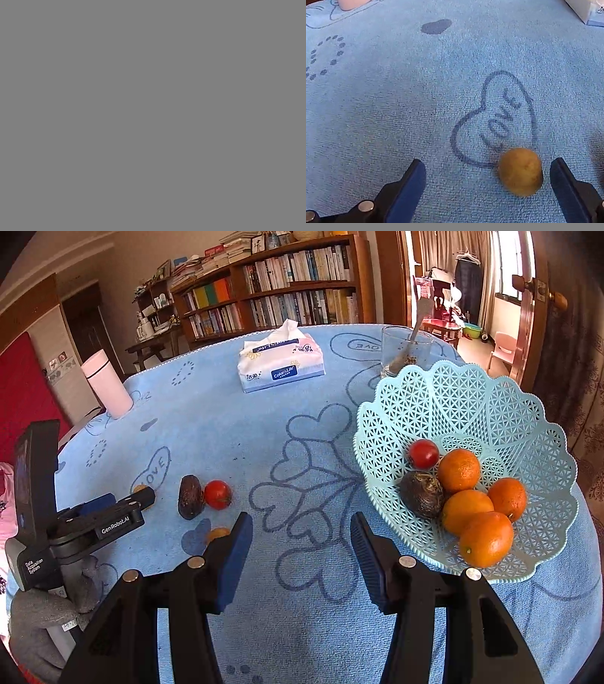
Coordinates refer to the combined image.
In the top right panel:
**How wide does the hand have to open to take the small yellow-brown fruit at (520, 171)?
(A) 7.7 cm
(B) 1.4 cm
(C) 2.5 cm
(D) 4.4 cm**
(C) 2.5 cm

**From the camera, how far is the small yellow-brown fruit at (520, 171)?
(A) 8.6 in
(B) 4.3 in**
(B) 4.3 in

